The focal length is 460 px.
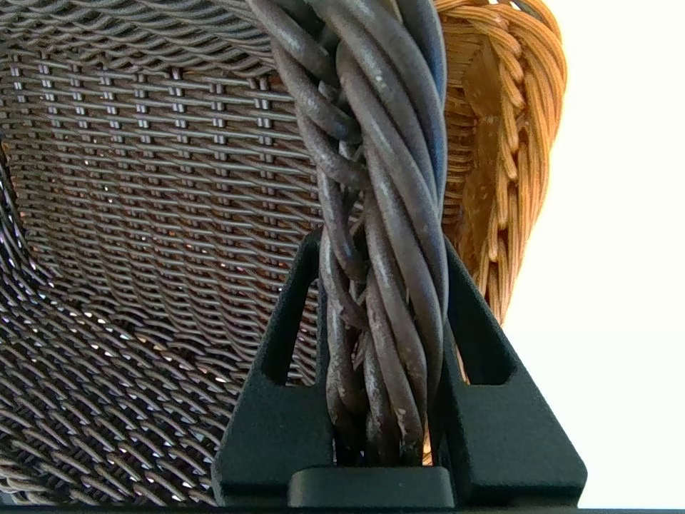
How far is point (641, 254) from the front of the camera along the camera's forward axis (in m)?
0.26

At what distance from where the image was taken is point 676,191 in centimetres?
24.3

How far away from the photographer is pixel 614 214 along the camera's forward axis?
260mm

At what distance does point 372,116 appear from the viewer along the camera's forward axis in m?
0.08

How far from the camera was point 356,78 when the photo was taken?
0.263 ft

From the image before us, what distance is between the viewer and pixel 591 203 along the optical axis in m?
0.26

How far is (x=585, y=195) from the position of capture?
26.4cm
